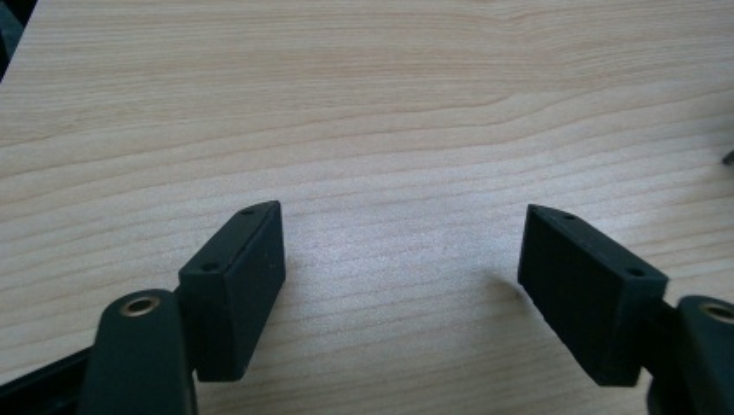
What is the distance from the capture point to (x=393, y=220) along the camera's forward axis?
0.118 m

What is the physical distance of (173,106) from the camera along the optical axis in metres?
0.137

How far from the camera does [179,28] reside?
0.158 metres

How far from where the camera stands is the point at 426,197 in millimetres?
122

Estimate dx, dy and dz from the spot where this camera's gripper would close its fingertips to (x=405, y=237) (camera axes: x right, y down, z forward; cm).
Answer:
(0.2, 0.2, 0.1)

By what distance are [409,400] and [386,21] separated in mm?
150

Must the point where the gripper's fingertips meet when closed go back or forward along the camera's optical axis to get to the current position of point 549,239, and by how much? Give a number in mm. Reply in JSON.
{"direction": "back", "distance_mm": 32}

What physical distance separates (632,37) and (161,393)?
0.217m

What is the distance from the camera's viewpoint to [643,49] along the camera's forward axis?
0.543 ft

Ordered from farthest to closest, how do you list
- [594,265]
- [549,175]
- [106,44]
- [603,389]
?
1. [106,44]
2. [549,175]
3. [603,389]
4. [594,265]

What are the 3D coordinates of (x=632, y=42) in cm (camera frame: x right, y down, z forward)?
(12.0, -7.5, 16.8)

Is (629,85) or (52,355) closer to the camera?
(52,355)

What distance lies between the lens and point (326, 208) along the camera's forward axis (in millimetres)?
119

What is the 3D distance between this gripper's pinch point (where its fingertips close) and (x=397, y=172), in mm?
24

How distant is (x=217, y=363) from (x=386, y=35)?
14.4cm

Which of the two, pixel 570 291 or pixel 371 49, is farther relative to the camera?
pixel 371 49

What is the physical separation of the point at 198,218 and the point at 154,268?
19mm

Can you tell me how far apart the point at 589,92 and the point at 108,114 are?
0.183 m

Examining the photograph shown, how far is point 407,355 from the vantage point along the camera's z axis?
0.322ft

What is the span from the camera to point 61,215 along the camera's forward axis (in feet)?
0.371

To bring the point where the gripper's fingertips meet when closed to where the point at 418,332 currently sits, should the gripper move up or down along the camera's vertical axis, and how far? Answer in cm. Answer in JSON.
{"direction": "down", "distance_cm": 2.6}

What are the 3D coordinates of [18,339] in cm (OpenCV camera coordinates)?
(-8.9, 3.4, 9.6)

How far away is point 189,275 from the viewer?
0.064 meters

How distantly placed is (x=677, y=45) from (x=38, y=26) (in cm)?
27.6

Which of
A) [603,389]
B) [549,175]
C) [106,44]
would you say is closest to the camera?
[603,389]

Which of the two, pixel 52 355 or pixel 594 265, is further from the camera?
pixel 52 355

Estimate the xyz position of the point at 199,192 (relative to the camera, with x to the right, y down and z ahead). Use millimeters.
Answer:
(-53, -5, 119)
